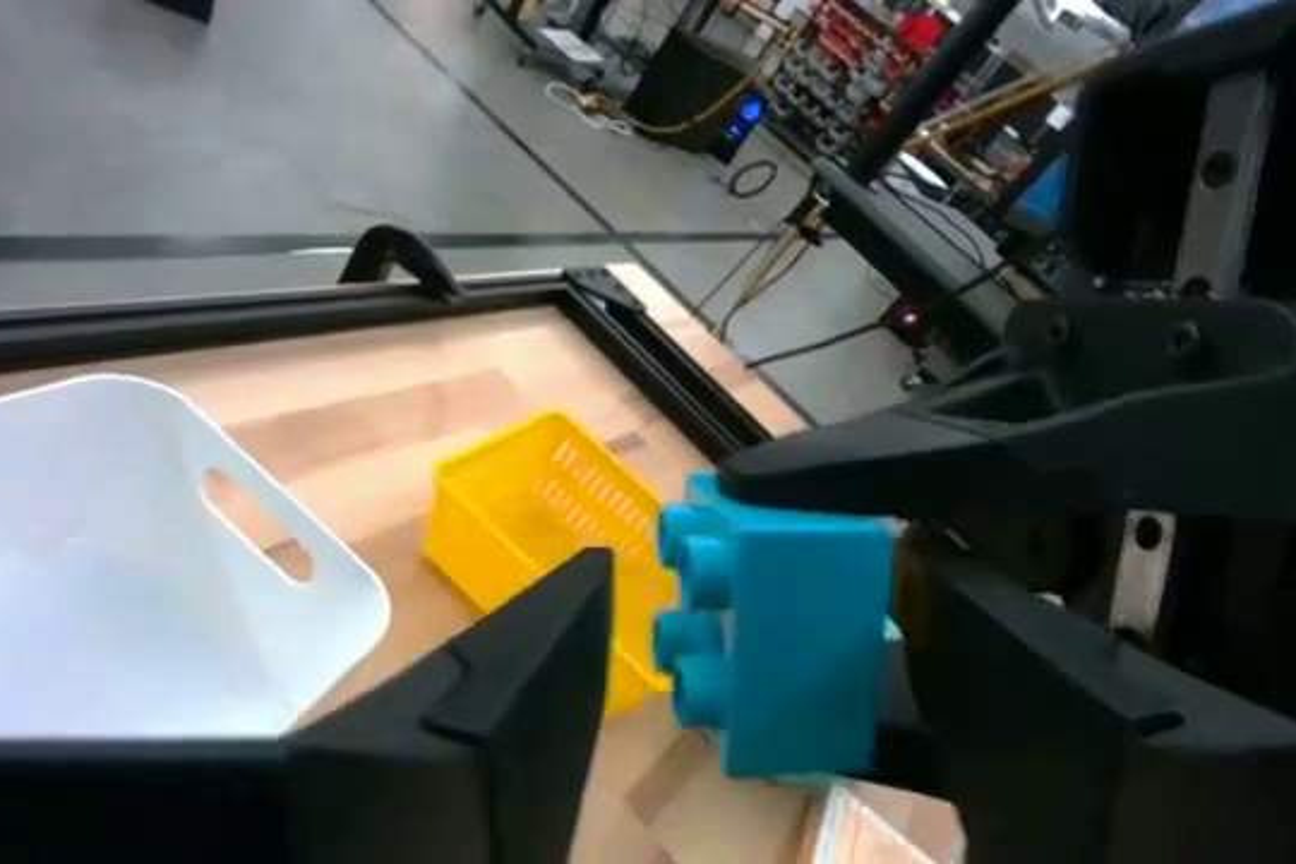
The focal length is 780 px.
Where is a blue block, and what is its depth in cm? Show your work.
Pixel: (783, 630)
Edges: (659, 618), (883, 643)
Size in pixels = sqrt((883 - 659)^2 + (643 - 618)^2) = 225 px
Physical size ≈ 2.8 cm
Distance = focal length * physical size / size in pixels = 780 * 2.8 / 225 = 9.7 cm
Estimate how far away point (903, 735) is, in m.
0.109
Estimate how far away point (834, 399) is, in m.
3.291
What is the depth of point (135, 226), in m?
1.840
